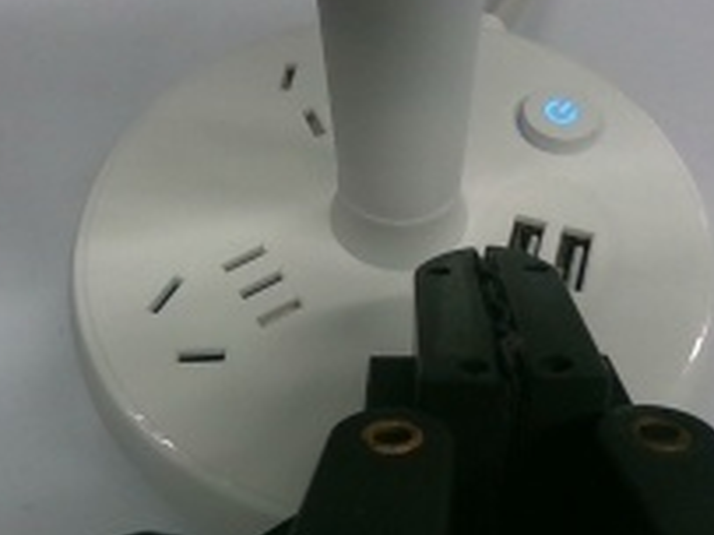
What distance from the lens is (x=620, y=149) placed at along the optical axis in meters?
0.149

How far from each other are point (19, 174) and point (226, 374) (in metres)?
0.100

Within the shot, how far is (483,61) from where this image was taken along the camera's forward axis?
164mm

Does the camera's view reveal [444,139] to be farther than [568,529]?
Yes

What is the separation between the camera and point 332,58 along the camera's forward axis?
0.347 ft

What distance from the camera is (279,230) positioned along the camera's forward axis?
138mm

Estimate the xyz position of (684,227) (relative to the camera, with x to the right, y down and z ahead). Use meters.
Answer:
(0.061, -0.008, 0.138)

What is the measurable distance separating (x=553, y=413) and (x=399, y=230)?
0.187 ft

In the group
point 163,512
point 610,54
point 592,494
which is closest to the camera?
point 592,494

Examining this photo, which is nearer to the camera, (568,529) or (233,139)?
(568,529)

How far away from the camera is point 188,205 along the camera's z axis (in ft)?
0.468

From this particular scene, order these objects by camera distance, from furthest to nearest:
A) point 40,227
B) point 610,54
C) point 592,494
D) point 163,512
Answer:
point 610,54, point 40,227, point 163,512, point 592,494

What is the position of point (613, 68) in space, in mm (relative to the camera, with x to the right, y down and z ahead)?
(70, -54, 205)

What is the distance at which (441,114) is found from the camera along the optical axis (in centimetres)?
11.0

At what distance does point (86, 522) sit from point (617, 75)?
0.167 m

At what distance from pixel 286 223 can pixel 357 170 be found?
0.078 ft

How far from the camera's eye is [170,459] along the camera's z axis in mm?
117

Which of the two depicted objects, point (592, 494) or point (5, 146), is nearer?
point (592, 494)

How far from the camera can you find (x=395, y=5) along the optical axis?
0.305 ft

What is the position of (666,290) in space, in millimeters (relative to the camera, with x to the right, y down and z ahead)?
(54, 4, 130)

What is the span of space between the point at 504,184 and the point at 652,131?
3.5 cm

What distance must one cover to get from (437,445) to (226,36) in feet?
0.567

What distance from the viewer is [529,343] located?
0.269 ft
